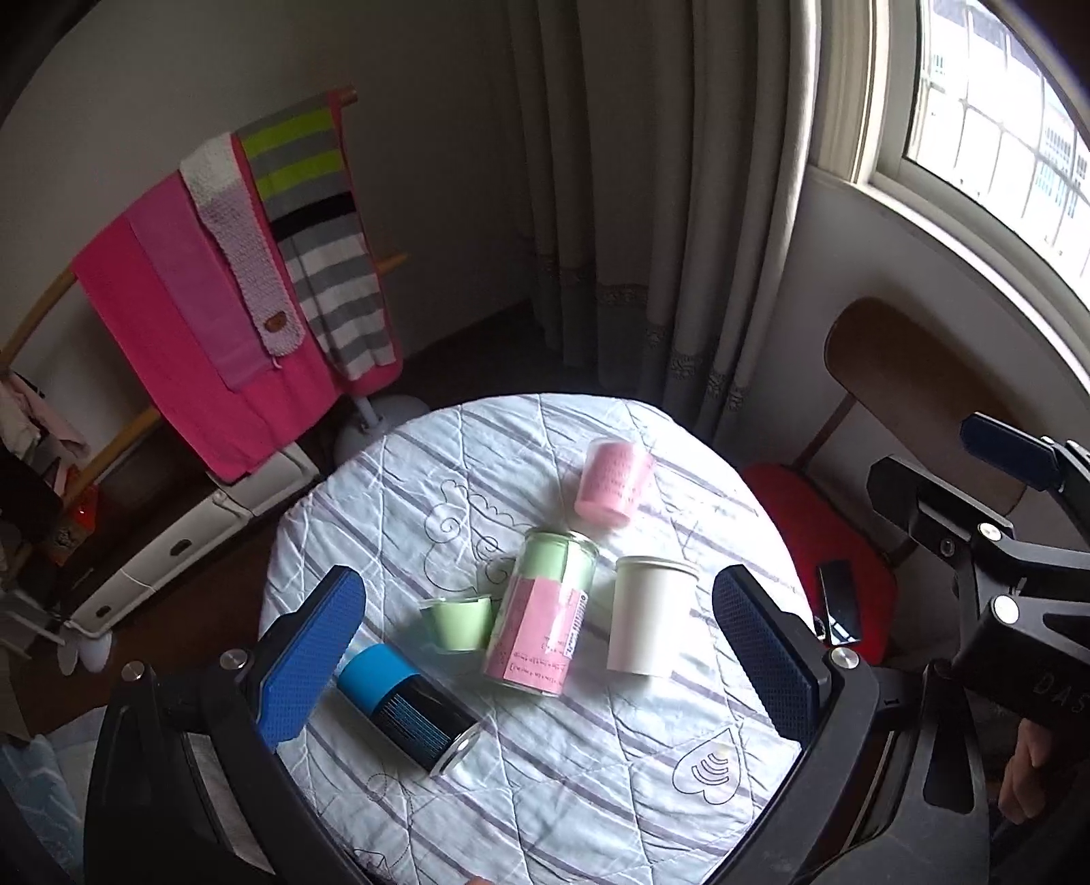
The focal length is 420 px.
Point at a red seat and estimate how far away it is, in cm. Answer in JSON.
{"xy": [838, 550], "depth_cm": 61.6}
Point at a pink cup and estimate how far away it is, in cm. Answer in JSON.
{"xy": [614, 480], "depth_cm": 37.5}
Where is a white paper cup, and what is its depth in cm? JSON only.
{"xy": [651, 627], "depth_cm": 29.3}
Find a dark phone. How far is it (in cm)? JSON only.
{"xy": [836, 603], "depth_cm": 55.8}
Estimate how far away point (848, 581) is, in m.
0.576
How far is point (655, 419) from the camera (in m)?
0.479
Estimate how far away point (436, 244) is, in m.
1.256
